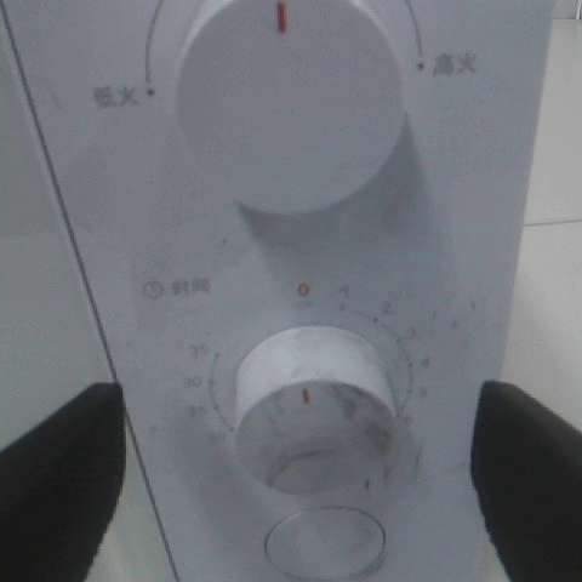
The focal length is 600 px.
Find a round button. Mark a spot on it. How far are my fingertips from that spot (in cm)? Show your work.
Where the fingertips would meet: at (301, 424), depth ≈ 12.0 cm
Round button: at (326, 541), depth ≈ 17.9 cm
Ahead = object depth - fingertip depth = 17.9 - 12.0 = 5.9 cm
Right of the fingertips ≈ 0.7 cm
Down from the fingertips ≈ 4.9 cm
Straight-line distance = sqrt(ahead^2 + right^2 + down^2) = sqrt(5.9^2 + 0.7^2 + 4.9^2) = 7.7 cm
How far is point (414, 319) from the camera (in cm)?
13.8
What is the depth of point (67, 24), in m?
0.104
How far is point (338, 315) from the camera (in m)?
0.136
